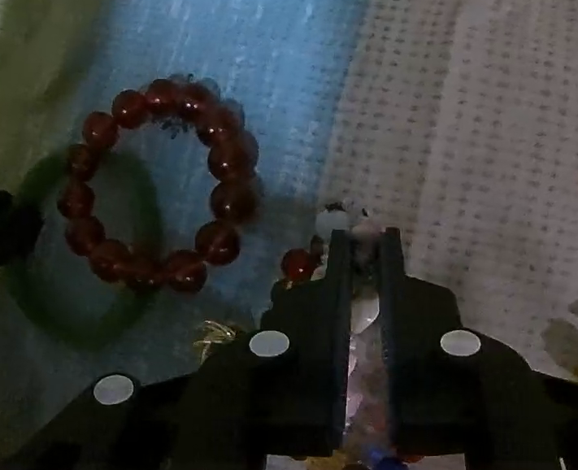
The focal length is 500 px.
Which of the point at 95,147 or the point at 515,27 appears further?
the point at 95,147

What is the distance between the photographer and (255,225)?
15.0 cm

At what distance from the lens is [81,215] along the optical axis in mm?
162

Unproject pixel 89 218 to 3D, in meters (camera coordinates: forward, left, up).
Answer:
(0.164, 0.069, 0.003)

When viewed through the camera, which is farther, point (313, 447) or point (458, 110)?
point (458, 110)

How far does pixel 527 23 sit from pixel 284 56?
0.08m

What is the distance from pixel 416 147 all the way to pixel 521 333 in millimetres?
59

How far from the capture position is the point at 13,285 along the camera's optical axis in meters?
0.18

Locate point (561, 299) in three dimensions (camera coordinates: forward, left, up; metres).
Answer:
(0.117, -0.070, -0.020)

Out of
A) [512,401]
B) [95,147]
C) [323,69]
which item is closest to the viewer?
[512,401]

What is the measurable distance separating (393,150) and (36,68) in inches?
6.30

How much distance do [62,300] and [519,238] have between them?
155 millimetres

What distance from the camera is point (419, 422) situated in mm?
67

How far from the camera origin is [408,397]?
7.1 cm

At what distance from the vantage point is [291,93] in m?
0.15

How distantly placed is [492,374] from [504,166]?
0.07 meters

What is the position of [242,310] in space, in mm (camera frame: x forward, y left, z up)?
(149, 14, -23)

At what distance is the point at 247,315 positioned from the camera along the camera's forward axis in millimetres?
149

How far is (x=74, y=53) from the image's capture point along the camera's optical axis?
18.7 centimetres

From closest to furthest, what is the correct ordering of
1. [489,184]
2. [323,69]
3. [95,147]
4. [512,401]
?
[512,401], [489,184], [323,69], [95,147]

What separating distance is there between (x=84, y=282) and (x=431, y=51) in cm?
14.1

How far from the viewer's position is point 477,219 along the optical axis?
127mm
